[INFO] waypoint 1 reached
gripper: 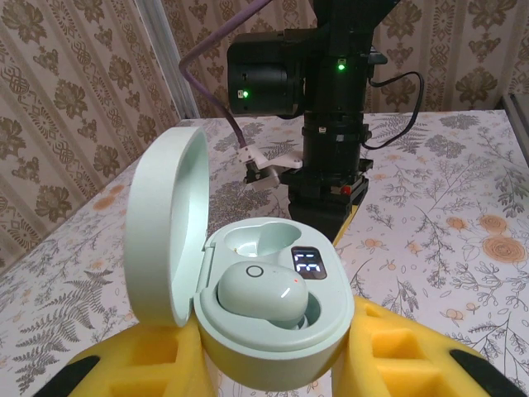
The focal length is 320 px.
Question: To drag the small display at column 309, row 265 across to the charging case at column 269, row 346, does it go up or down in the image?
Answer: down

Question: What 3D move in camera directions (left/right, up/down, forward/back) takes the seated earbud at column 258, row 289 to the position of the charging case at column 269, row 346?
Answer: 0.2cm right, then 1.0cm down, then 0.7cm back

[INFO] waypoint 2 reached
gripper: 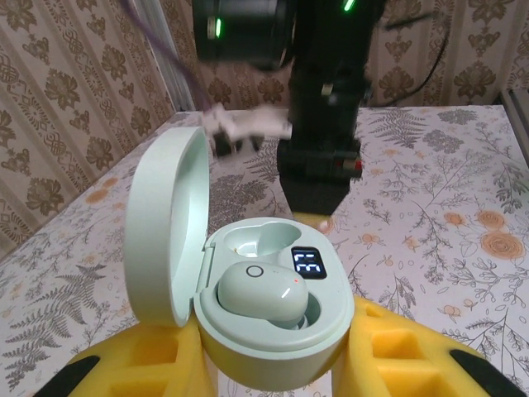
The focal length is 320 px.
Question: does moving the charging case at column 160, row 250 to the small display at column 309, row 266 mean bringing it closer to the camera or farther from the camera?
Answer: farther

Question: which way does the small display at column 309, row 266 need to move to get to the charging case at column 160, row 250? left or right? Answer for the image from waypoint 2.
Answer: left

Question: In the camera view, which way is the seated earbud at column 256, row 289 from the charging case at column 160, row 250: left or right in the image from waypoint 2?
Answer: right

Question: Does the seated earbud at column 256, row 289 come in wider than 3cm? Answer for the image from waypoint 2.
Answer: no

